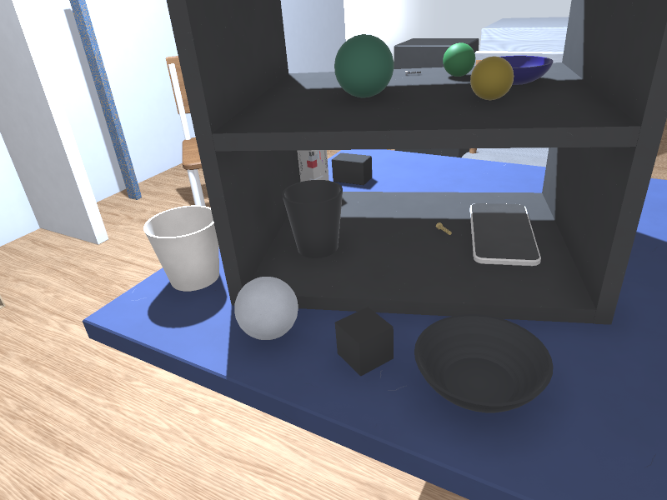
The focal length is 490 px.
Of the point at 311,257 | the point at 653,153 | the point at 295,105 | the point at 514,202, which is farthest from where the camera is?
the point at 514,202

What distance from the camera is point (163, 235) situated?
24.98 inches

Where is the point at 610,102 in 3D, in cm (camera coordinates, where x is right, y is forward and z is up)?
(27.0, 47.9, 14.4)

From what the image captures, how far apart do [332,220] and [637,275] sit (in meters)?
0.37

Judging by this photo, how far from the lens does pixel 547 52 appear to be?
5.646ft

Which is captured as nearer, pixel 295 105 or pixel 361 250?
pixel 295 105

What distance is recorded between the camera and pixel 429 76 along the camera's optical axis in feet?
2.12

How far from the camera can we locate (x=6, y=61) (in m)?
2.19

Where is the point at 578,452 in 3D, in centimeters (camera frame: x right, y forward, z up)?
(19.1, 38.3, -15.8)

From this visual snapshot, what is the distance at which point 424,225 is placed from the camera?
2.269ft

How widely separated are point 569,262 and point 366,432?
333 mm

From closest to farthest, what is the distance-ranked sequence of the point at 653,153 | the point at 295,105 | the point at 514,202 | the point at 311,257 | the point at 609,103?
the point at 653,153 < the point at 609,103 < the point at 295,105 < the point at 311,257 < the point at 514,202

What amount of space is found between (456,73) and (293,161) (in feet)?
0.92

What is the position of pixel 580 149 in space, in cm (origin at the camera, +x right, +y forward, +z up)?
(28.7, 57.1, 11.7)

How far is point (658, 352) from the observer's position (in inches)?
18.51

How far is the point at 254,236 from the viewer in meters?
0.61

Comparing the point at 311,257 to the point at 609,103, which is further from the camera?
the point at 311,257

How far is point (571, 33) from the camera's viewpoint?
24.47 inches

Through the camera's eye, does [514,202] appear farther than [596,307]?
Yes

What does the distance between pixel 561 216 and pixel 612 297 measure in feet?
0.58

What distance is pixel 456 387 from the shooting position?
44.5 centimetres

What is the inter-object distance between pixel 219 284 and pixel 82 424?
1.18 m

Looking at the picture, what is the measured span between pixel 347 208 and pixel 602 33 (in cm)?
39.2
